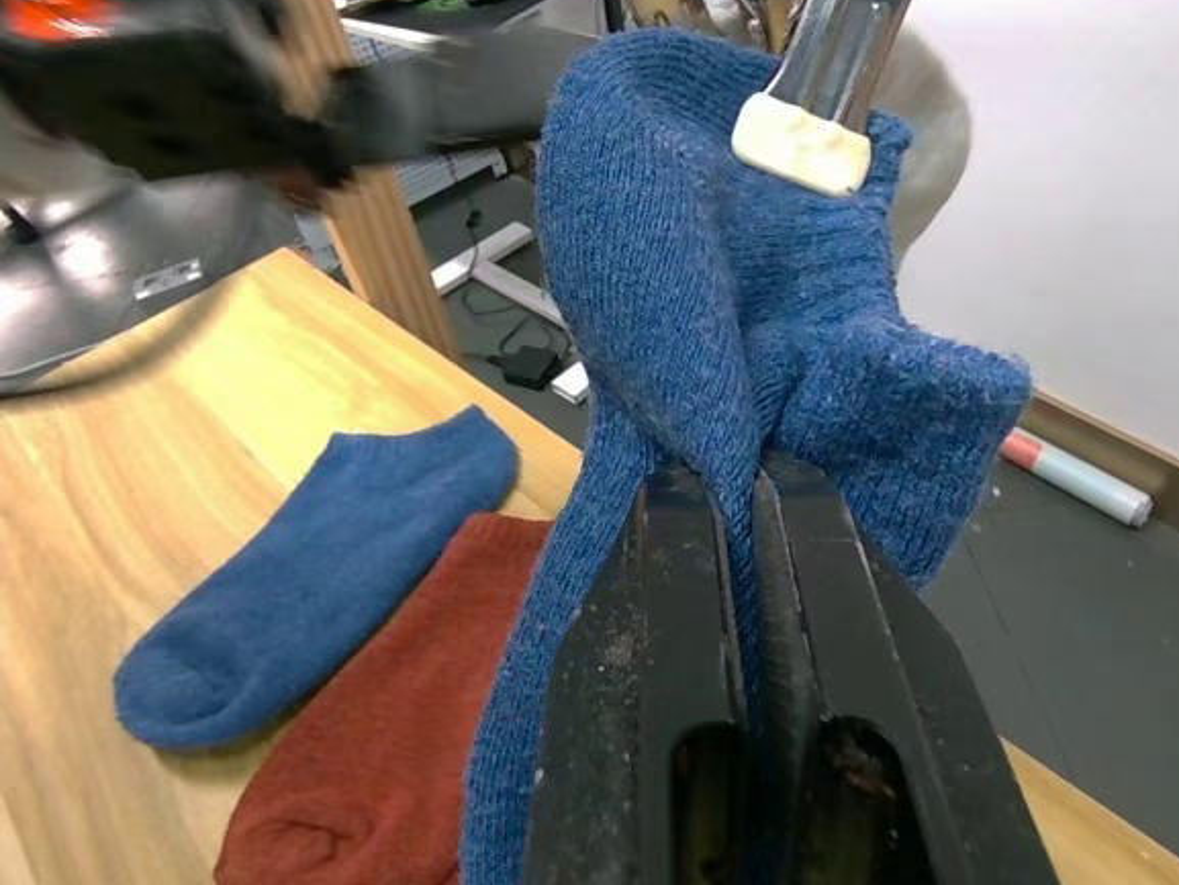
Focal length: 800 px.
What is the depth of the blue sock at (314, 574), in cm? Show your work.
Actual size ≈ 17.8 cm
Endpoints: (150, 742), (476, 409)
Size in pixels = √((476 − 150)² + (742 − 409)²) = 466 px
Depth = focal length × actual size ÷ size in pixels = 800 × 17.8 ÷ 466 = 30.6 cm
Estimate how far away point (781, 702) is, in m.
0.065
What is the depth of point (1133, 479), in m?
1.063
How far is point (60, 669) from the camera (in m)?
0.302
